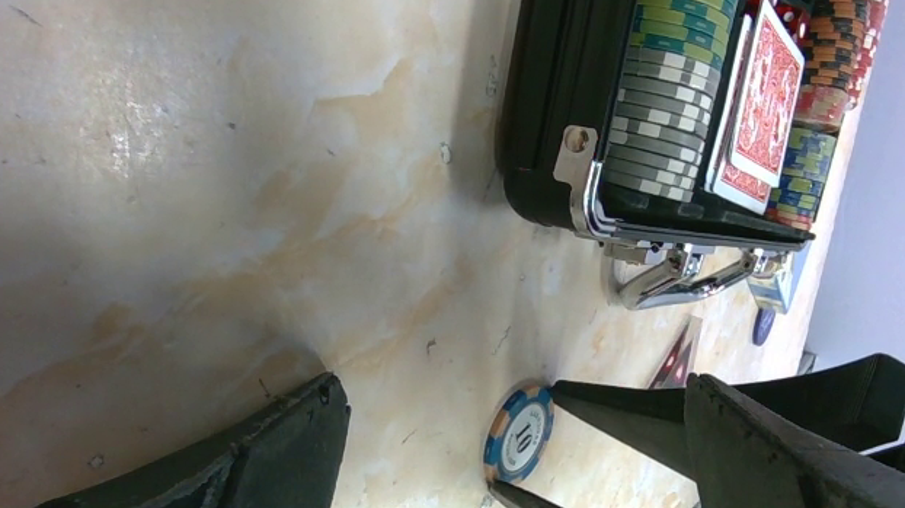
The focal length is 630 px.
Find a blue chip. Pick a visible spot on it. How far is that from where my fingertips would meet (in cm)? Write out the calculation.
Where the fingertips would meet: at (513, 389), depth ≈ 14.9 cm
Blue chip: at (518, 437), depth ≈ 23.1 cm
Ahead = object depth - fingertip depth = 23.1 - 14.9 = 8.2 cm
Right of the fingertips ≈ 0.2 cm
Down from the fingertips ≈ 2.8 cm
Straight-line distance = sqrt(ahead^2 + right^2 + down^2) = sqrt(8.2^2 + 0.2^2 + 2.8^2) = 8.7 cm
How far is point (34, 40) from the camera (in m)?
0.089
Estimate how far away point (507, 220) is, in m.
0.192
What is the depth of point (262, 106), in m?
0.119
